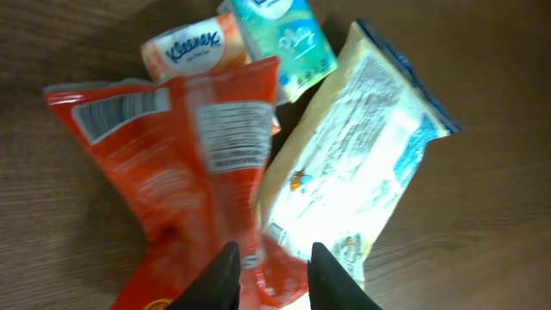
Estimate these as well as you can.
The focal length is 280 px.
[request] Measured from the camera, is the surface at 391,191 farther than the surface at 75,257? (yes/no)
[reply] yes
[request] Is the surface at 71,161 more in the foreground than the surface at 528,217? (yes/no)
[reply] yes
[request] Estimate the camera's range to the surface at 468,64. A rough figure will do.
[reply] around 32 centimeters
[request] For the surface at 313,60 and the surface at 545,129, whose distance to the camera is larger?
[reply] the surface at 545,129
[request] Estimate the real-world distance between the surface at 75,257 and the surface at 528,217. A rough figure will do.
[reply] around 53 centimeters
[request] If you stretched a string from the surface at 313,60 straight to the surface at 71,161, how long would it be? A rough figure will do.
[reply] around 15 centimeters
